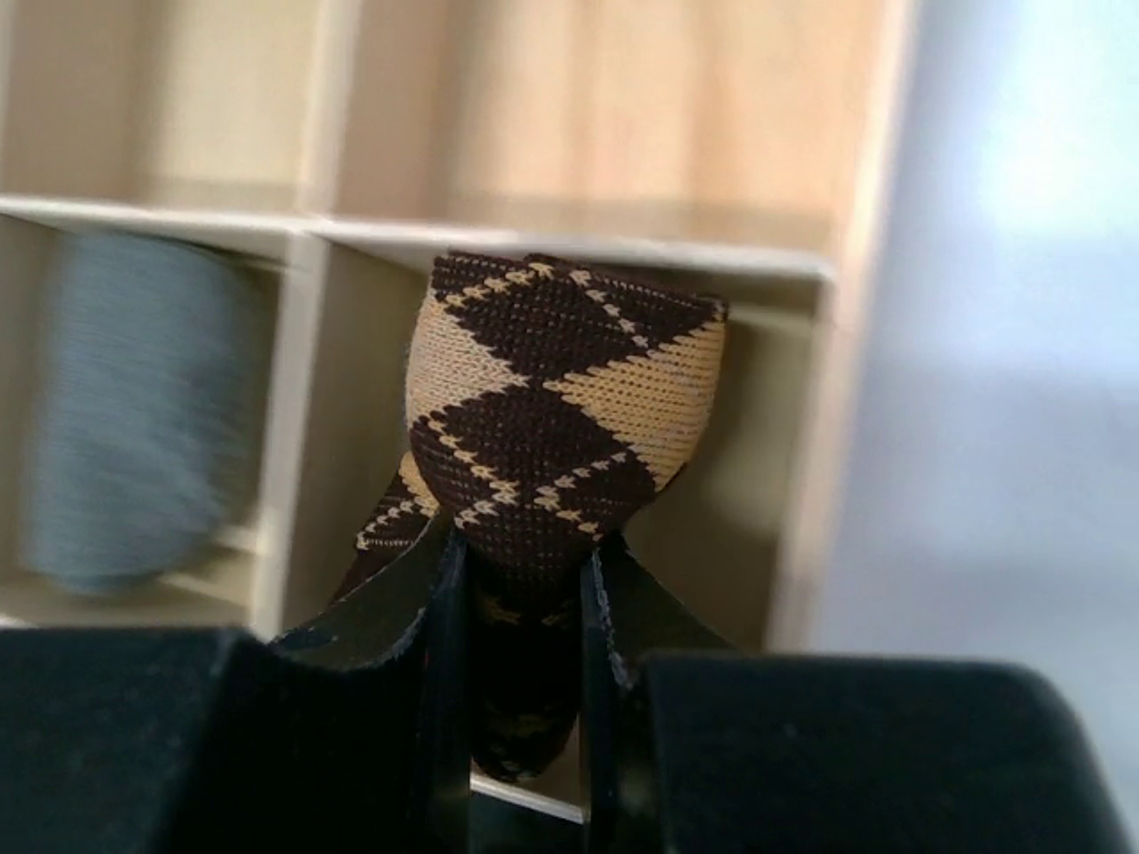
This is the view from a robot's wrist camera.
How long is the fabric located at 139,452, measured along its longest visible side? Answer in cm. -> About 9.1 centimeters.
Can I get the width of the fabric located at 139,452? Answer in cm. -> About 5.4 centimeters.
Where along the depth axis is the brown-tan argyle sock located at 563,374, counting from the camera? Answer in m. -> About 0.107 meters.
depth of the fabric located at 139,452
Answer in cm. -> About 17.5 centimeters.
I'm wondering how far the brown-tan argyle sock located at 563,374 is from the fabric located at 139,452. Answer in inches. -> About 5.0 inches.
